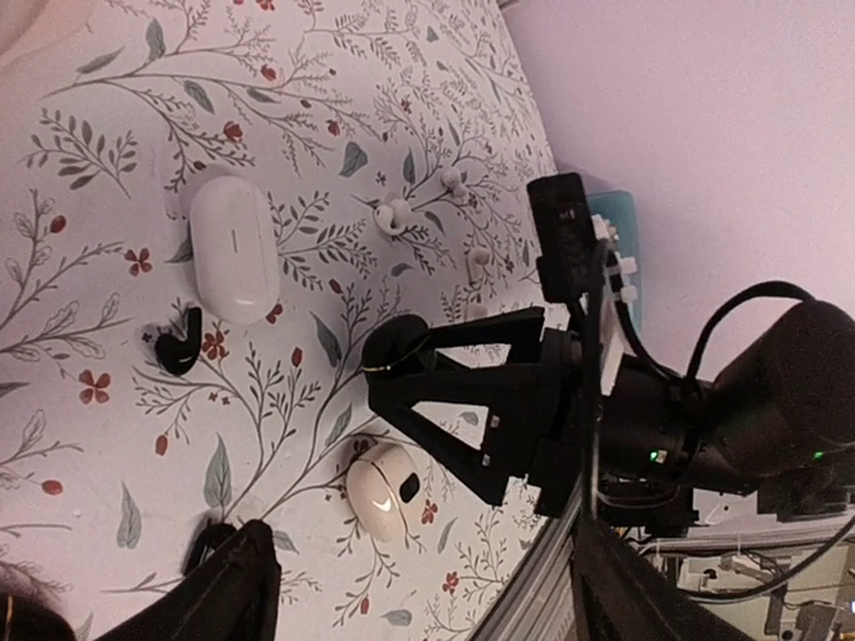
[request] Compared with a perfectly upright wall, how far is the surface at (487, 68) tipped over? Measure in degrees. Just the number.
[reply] 90
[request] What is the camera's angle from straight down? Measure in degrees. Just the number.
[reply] 54
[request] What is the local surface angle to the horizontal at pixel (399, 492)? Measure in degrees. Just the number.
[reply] 1
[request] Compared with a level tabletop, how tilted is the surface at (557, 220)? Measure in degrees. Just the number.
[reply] 72
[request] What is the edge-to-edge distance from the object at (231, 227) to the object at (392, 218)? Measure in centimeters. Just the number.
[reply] 9.8
